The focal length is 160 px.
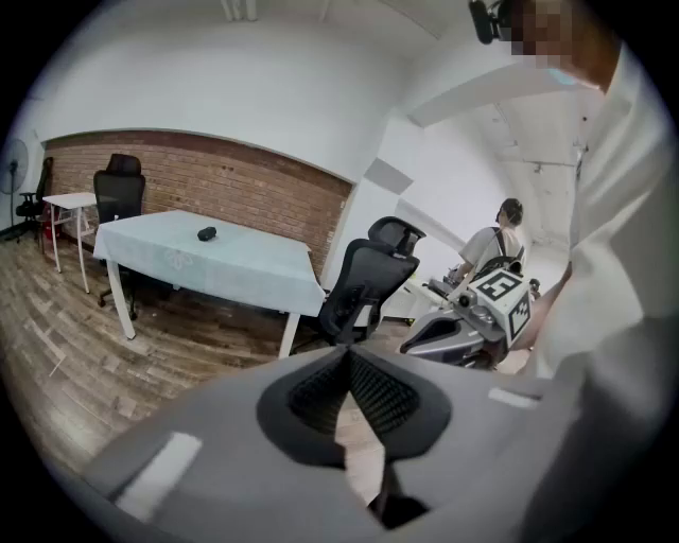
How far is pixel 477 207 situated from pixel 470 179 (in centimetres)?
42.7

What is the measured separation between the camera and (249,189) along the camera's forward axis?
1173 mm

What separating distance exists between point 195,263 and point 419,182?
1.898 m

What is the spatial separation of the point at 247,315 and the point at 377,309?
116.2 cm

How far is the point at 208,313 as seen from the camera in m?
1.125

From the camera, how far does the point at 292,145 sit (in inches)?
41.08

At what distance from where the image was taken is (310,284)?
0.708 meters

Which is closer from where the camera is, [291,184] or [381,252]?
[381,252]

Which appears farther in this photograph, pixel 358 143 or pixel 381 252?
pixel 358 143

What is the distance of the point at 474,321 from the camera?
0.583 feet

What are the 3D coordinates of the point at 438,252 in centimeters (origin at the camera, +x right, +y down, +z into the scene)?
(134.7, -22.4, 201.7)

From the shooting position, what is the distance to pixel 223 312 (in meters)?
1.227

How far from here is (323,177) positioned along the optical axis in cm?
131.3

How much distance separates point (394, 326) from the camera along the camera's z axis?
216.0 centimetres

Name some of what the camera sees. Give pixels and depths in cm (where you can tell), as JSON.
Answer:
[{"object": "light blue table", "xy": [244, 270], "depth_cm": 60.3}, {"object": "glasses case", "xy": [207, 233]}, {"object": "person", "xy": [497, 242]}]

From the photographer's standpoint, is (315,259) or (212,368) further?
(315,259)

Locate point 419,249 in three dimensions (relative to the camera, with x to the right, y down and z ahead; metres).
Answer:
(0.987, -0.245, 1.900)

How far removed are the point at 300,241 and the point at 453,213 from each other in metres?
1.834
